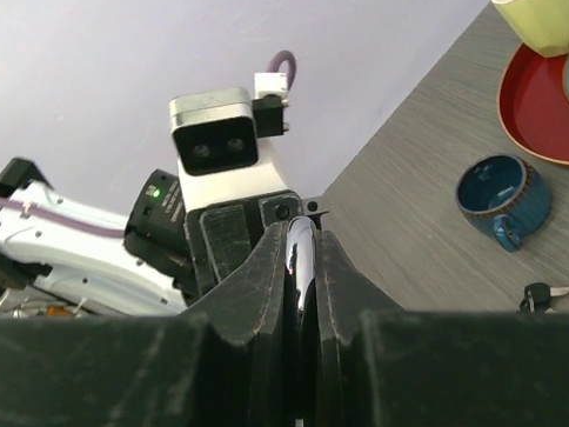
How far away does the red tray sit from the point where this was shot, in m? around 0.543 m
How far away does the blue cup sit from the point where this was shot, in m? around 0.447 m
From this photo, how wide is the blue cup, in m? around 0.092 m
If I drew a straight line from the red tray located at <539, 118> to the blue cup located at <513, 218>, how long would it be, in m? around 0.165 m
